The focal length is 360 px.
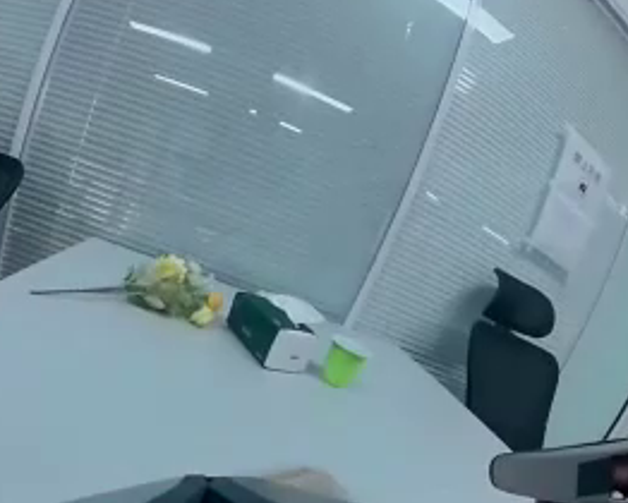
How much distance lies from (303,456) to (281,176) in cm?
77.1

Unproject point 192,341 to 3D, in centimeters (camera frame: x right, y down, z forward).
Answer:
(-17.9, 13.5, 51.3)

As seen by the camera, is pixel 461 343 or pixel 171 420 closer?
pixel 171 420

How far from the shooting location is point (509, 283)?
1.15m

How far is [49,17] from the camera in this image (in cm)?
73.3

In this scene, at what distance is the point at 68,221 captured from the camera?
0.83 metres

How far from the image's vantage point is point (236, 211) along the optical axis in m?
0.97

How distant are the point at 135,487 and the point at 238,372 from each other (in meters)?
0.28

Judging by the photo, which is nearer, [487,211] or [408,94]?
[408,94]

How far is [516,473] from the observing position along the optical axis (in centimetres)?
19.1

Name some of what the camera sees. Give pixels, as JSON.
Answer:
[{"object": "tray", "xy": [308, 485]}]

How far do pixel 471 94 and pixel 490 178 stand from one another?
26.5 centimetres

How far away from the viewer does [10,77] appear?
2.363 ft

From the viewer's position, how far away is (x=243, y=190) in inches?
38.28

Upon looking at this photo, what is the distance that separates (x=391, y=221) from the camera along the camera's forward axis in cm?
111.5

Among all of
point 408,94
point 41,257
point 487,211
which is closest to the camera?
point 41,257

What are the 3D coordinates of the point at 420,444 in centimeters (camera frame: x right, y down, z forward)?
(18.0, 29.2, 53.4)

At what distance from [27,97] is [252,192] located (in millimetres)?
672
